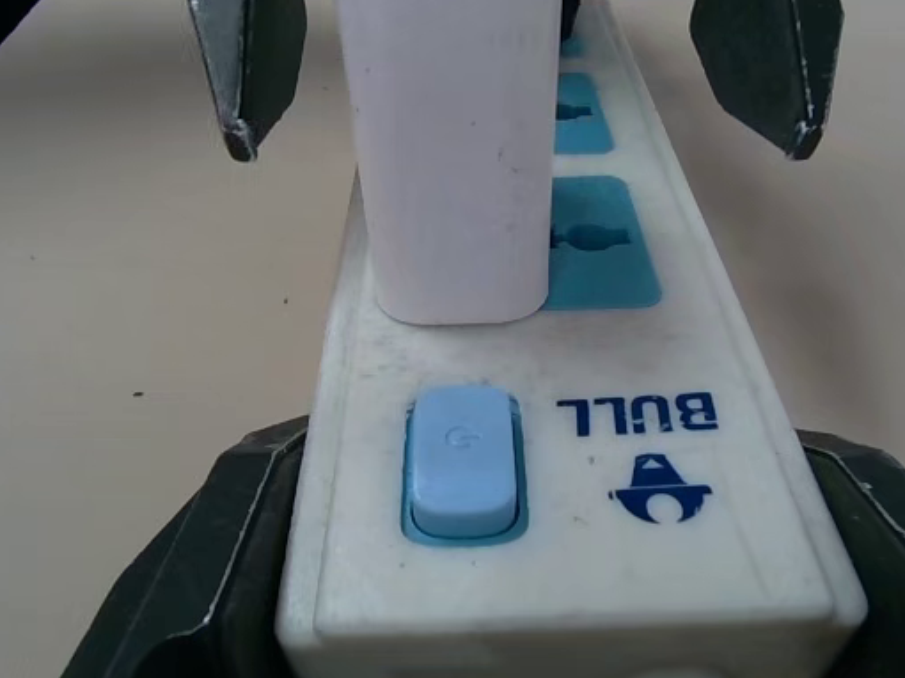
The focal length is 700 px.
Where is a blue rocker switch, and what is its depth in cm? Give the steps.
Position in the image: (460, 464)
Edge pixels: (407, 462), (515, 462)
Size in pixels = 515 - 407 = 108 px
True size ≈ 1.1 cm
Distance = focal length × true size / size in pixels = 700 × 1.1 / 108 = 7.1 cm
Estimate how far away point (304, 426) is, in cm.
8.6
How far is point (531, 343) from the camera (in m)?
0.087
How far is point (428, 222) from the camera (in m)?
0.080
